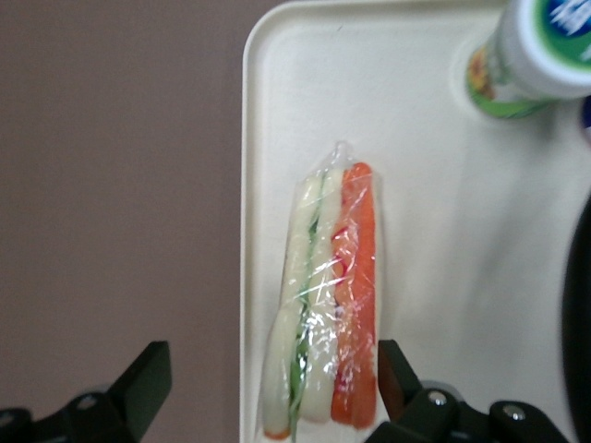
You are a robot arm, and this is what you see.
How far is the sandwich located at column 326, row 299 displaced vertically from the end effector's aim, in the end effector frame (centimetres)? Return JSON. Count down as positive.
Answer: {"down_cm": -1.4}
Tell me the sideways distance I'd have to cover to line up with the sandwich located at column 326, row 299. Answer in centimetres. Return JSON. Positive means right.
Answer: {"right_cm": 2.2}
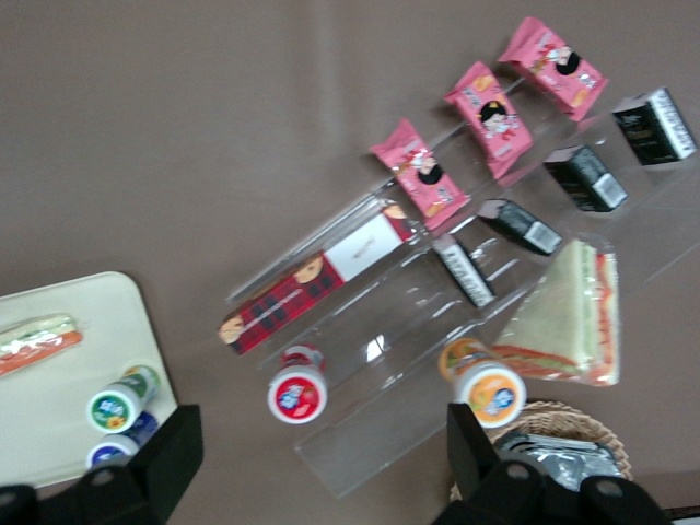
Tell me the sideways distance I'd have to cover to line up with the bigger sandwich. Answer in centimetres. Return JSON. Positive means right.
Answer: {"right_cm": 19.3}
